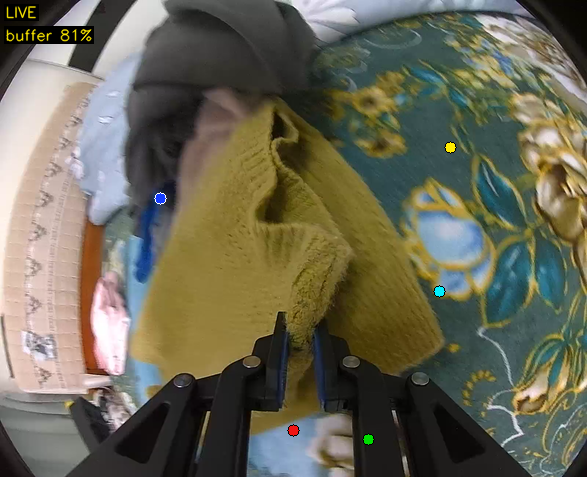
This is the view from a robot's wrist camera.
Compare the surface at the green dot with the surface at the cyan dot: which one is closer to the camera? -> the surface at the green dot
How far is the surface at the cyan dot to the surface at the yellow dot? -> approx. 4.7 inches
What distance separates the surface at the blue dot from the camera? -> approx. 14.6 inches
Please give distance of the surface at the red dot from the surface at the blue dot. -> approx. 17.0 inches
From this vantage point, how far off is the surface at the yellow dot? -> approx. 5.5 inches
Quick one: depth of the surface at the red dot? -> approx. 7.3 inches
